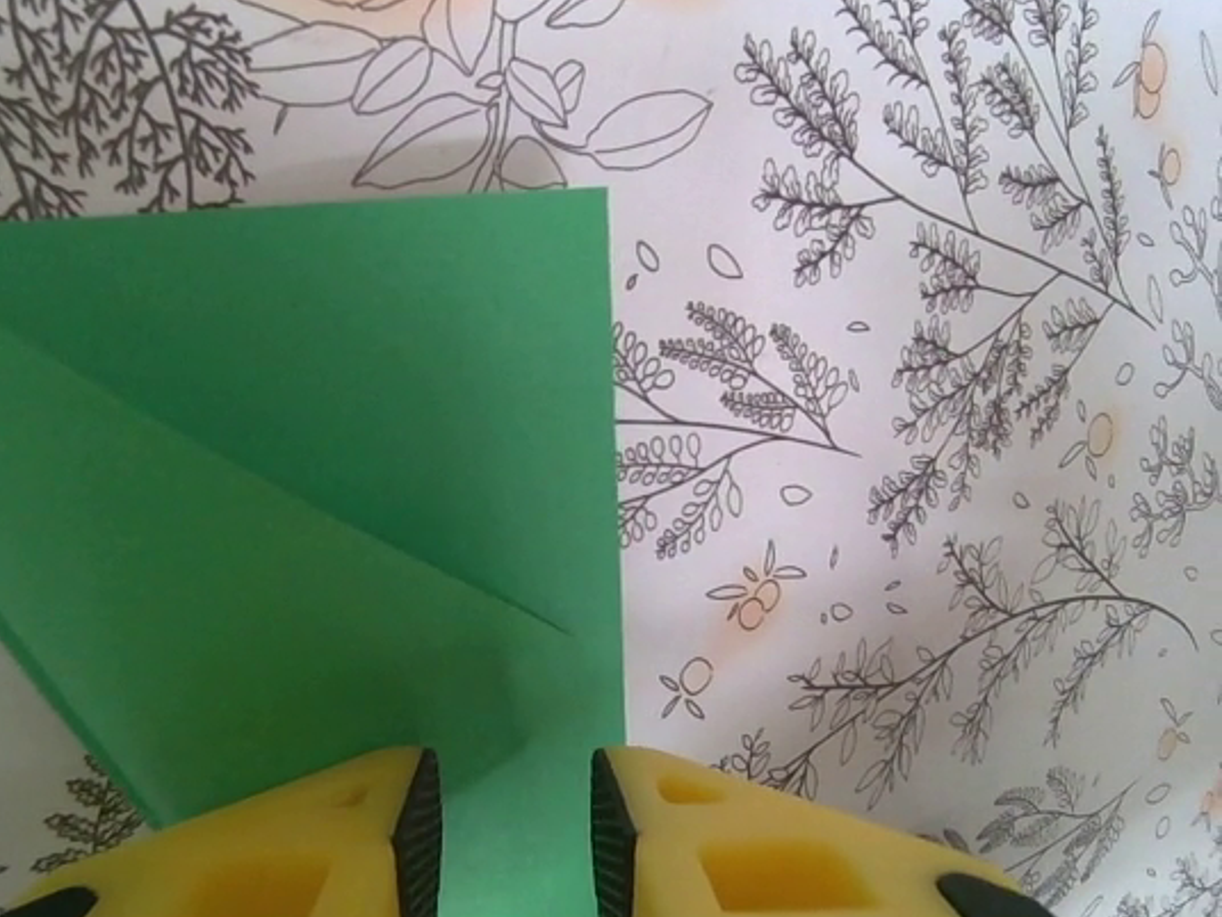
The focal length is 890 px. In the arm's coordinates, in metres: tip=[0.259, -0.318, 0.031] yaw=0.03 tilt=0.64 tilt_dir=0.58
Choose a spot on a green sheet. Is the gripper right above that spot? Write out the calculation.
Green sheet: at (261, 471)
Spot straight below the gripper: (487, 762)
Error right in the image ≈ -0.023 m
Error up in the image ≈ 0.036 m
Image right, in the arm's axes = (cos(yaw), sin(yaw)) = (cos(0.03), sin(0.03)) = (1.000, 0.030)
Image up, in the arm's axes = (-sin(yaw), cos(yaw)) = (-0.030, 1.000)
Move = error right × image right + error up × image up = -0.023 × (1.000, 0.030) + 0.036 × (-0.030, 1.000) = (-0.024, 0.035) m
Target = tip + move = (0.259, -0.318) + (-0.024, 0.035) = (0.235, -0.283) m
Length of the move = √((-0.024)² + 0.035²) = 0.042 m
Lined up (within 0.02 m)? 0.042 ≥ 0.02, so no
